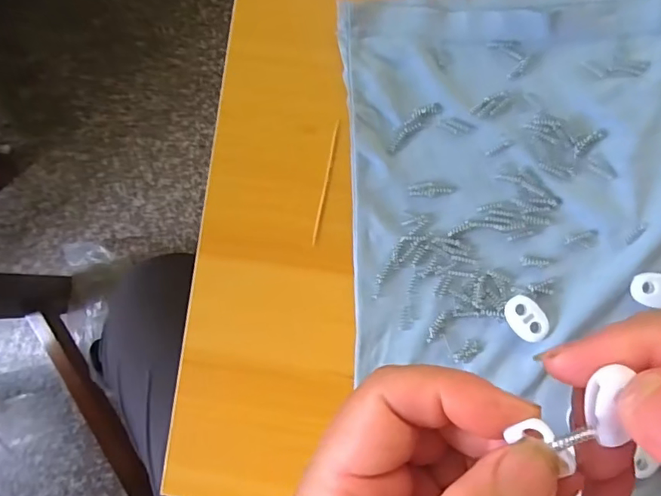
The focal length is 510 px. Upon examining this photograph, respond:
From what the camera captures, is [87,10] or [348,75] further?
[87,10]

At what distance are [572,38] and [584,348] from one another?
0.171 m

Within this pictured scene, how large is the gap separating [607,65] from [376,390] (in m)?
0.196

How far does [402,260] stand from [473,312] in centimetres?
4.1

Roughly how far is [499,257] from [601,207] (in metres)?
0.051

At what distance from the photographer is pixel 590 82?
232mm

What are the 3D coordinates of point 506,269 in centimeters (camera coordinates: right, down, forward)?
(8.2, 1.0, 23.1)

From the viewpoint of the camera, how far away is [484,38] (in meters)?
0.241

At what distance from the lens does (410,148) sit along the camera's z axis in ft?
0.798

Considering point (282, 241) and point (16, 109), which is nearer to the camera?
point (282, 241)

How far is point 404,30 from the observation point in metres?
0.246

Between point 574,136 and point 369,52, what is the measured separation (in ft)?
0.343

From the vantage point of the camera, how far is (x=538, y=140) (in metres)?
0.233

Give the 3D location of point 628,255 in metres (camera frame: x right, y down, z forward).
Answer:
(0.135, 0.003, 0.222)

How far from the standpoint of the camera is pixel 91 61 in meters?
0.896

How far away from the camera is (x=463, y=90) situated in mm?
241

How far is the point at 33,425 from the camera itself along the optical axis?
2.800 ft

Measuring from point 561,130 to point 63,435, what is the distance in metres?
0.904

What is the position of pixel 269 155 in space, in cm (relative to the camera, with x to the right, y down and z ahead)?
(-2.9, -4.5, 25.4)

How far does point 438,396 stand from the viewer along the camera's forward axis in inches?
5.12
